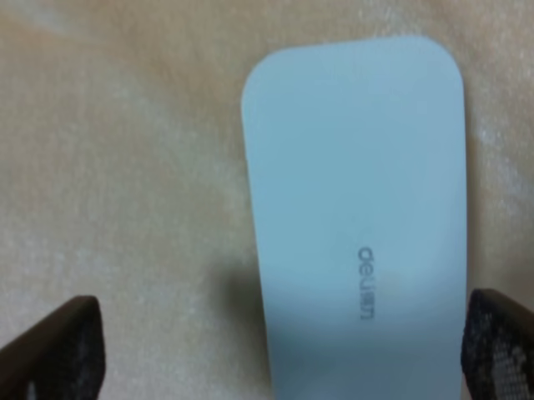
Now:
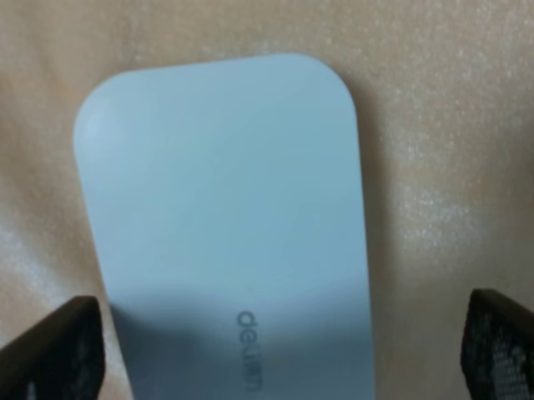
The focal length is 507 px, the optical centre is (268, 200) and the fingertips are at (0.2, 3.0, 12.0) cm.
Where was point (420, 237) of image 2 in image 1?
[497, 207]
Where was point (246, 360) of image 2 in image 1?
[362, 290]
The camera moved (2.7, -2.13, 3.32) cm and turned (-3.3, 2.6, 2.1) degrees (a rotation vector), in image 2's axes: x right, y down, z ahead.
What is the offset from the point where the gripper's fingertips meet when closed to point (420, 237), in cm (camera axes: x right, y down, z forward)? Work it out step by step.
Same point in image 1: (497, 207)
Lens distortion: small
Corrected for the turn = (497, 207) rotated by (3.3, -2.6, -2.1) degrees = (470, 170)
Shift in y = 170 - 237 = -67 px
Pixels from centre = 170 - 200 = -30 px
Depth = (focal length · move down - pixels from centre · move ahead) / shift = (507 · (-2.13) - (-30) · 3.32) / (-67) = (-1079.91 - (-99.6)) / (-67) = -980.31 / (-67) = 14.6 cm
Right of the camera = (x - centre x) · depth / focal length = (420 - 268) · 14.6 / 507 = 4.4 cm
Down from the camera = (y - centre y) · depth / focal length = (237 - 200) · 14.6 / 507 = 1.1 cm
Offset = (right, down, depth) - fingertips = (4.4, 1.1, 14.6) - (0.2, 3.0, 12.0) = (4.2, -1.9, 2.6) cm
Would the fingertips close on that exact spot? no
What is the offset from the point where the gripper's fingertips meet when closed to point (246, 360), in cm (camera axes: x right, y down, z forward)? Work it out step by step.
Same point in image 1: (362, 290)
Lens distortion: small
Corrected for the turn = (362, 290) rotated by (3.3, -2.6, -2.1) degrees = (340, 257)
Shift in y = 257 - 360 = -103 px
Pixels from centre = 257 - 200 = 57 px
Depth = (focal length · move down - pixels from centre · move ahead) / shift = (507 · (-2.13) - 57 · 3.32) / (-103) = (-1079.91 - 189.24) / (-103) = -1269.15 / (-103) = 12.3 cm
Right of the camera = (x - centre x) · depth / focal length = (246 - 268) · 12.3 / 507 = -0.5 cm
Down from the camera = (y - centre y) · depth / focal length = (360 - 200) · 12.3 / 507 = 3.9 cm
Offset = (right, down, depth) - fingertips = (-0.5, 3.9, 12.3) - (0.2, 3.0, 12.0) = (-0.7, 0.9, 0.3) cm
Would the fingertips close on that exact spot? yes
